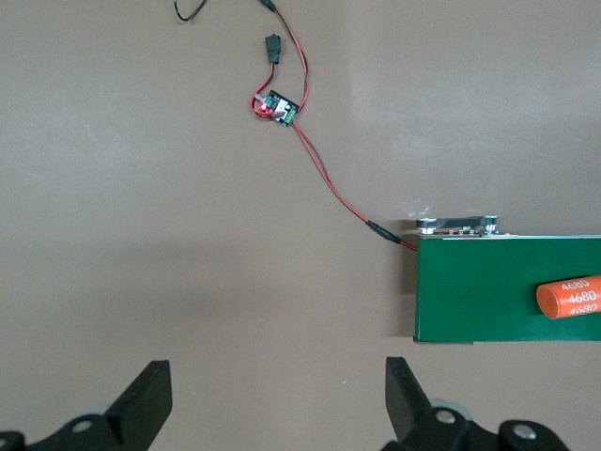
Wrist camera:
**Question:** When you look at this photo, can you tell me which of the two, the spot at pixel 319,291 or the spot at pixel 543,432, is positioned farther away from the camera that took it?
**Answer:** spot at pixel 319,291

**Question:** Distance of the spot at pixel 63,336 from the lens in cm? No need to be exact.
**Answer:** 60

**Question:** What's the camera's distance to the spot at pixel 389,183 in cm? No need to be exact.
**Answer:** 56

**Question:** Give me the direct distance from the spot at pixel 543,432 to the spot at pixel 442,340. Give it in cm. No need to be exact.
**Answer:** 45

